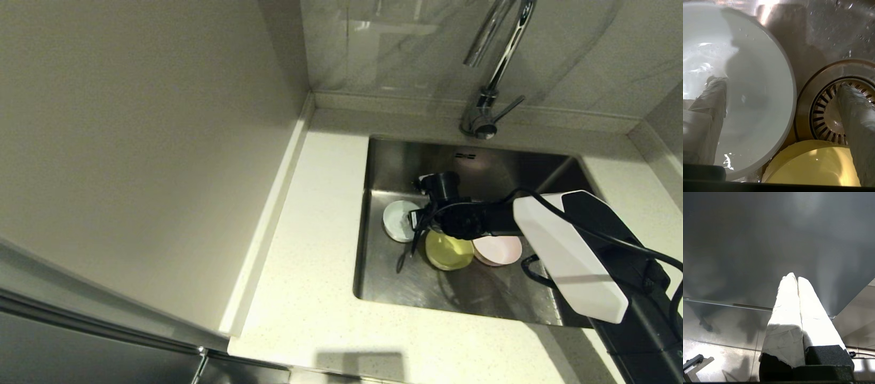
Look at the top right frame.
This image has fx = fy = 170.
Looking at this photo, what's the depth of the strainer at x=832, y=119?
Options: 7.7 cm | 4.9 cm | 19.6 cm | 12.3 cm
19.6 cm
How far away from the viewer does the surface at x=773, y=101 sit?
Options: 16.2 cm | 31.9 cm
16.2 cm
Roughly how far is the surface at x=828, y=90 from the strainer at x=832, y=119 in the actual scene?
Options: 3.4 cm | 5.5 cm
3.4 cm
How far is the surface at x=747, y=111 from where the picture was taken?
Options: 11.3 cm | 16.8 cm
16.8 cm
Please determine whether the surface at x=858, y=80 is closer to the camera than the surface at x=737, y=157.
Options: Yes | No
No
